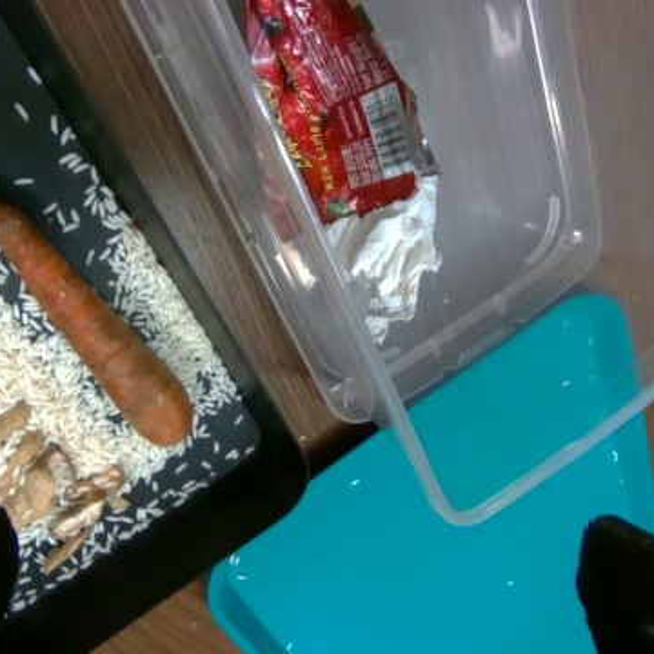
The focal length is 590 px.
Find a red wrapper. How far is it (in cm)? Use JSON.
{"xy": [340, 97], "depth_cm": 22.1}
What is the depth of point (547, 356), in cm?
37.4
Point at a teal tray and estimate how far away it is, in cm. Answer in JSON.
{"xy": [364, 578], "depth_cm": 37.5}
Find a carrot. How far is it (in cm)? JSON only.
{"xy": [138, 380], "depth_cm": 24.5}
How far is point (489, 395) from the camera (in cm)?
36.5
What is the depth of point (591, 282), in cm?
35.5
